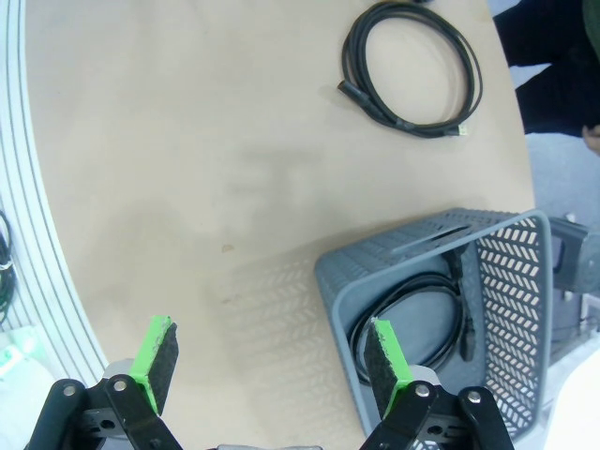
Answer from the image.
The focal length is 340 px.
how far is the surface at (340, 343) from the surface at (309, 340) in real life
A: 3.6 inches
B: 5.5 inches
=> B
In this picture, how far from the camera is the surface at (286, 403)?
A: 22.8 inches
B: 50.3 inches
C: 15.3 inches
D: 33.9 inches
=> C
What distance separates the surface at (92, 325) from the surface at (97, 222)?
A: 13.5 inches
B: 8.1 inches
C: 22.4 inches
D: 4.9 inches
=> D
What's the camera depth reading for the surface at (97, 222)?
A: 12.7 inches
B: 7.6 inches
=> A
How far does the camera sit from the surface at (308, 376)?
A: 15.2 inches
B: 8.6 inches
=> A
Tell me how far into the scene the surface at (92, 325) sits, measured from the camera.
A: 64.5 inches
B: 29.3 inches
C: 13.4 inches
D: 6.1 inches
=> C
